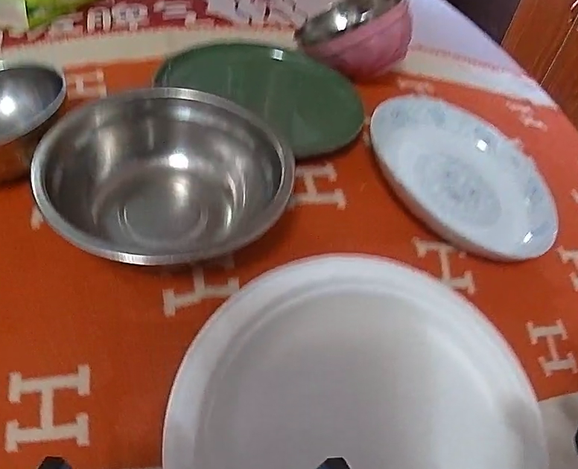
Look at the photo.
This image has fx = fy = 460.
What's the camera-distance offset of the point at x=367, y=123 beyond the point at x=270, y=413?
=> 19.4 centimetres
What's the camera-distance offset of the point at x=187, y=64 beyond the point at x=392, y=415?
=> 16.5 centimetres
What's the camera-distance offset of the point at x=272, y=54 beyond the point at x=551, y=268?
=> 7.3 centimetres
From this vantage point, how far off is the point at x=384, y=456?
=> 22.2 centimetres
